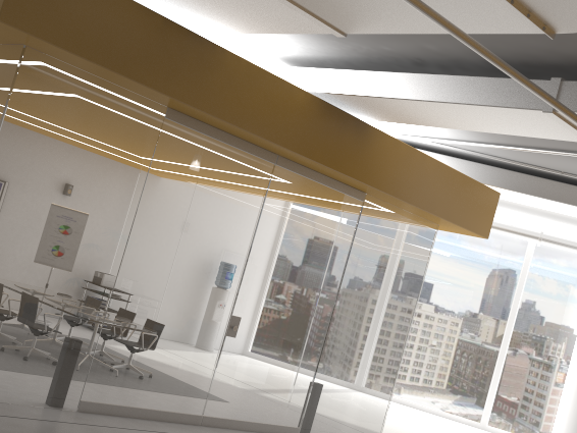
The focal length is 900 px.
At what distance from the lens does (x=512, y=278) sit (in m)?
20.0

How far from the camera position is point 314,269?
11.4m

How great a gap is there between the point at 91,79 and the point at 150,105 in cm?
75

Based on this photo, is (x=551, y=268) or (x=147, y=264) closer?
(x=147, y=264)

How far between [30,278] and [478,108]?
4660 mm

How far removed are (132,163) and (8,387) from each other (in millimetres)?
2516

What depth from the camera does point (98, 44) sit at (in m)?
8.24

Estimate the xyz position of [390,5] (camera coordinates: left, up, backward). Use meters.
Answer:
(-0.79, 1.62, -6.95)

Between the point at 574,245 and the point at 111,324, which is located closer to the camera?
the point at 111,324

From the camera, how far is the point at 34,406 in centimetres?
887

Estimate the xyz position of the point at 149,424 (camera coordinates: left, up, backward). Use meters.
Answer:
(1.49, -2.23, -9.65)

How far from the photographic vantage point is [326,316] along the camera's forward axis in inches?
461

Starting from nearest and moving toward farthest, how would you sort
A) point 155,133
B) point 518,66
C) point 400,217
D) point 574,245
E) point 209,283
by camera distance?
point 518,66 < point 155,133 < point 209,283 < point 400,217 < point 574,245

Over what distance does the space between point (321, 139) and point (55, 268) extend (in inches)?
134

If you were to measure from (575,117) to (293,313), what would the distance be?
4944 mm

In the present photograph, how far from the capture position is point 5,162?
830 centimetres

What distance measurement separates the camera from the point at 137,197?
30.7ft

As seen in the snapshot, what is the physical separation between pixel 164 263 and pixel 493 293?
1193cm

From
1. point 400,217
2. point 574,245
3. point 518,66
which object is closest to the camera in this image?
point 518,66

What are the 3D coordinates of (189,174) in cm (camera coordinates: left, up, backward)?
(108, 45, -981)

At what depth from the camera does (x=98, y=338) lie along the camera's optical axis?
9.28m

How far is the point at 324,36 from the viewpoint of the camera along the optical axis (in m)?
9.69

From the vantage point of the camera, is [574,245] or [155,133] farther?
[574,245]
